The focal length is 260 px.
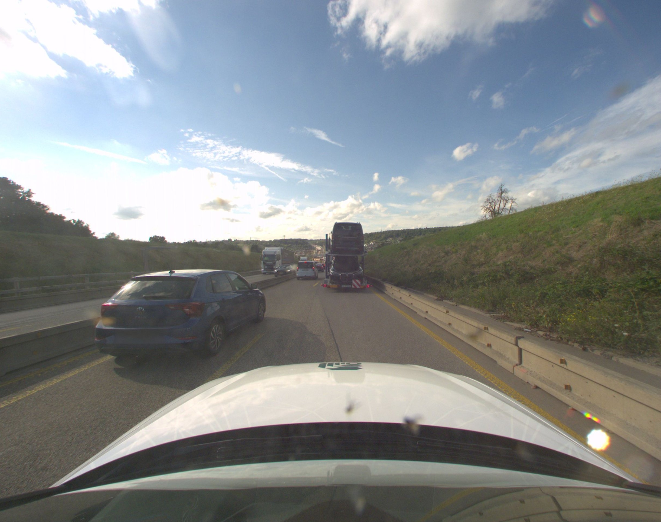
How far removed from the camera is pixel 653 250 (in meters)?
7.36

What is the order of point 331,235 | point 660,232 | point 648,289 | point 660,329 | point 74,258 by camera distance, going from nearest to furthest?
1. point 660,329
2. point 648,289
3. point 660,232
4. point 331,235
5. point 74,258

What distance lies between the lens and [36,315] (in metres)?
8.57

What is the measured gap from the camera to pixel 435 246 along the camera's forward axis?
2832 cm

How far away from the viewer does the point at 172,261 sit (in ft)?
258

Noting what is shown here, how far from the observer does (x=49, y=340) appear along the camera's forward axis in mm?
4370

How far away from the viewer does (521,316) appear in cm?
621

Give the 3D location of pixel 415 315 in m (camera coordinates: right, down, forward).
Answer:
(2.53, 1.58, 7.66)

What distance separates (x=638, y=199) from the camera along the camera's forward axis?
1285cm

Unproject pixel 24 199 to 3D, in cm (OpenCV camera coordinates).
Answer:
(-7381, -1470, 6542)

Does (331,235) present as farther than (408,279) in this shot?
No

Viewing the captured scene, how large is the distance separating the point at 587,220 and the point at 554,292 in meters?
12.3

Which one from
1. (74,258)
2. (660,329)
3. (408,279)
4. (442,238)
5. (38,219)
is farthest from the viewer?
(38,219)

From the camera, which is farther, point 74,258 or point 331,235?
point 74,258

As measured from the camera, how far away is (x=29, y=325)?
7.09m

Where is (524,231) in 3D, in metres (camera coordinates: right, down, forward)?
(14.22, -2.16, 18.82)

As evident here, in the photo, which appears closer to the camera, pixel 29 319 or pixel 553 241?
pixel 29 319

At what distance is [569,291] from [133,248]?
8856 centimetres

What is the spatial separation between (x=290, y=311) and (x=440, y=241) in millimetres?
29623

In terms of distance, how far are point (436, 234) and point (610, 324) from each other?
39.1m

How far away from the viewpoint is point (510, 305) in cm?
665

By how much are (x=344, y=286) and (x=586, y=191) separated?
19.3m

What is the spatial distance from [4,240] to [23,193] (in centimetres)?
3303
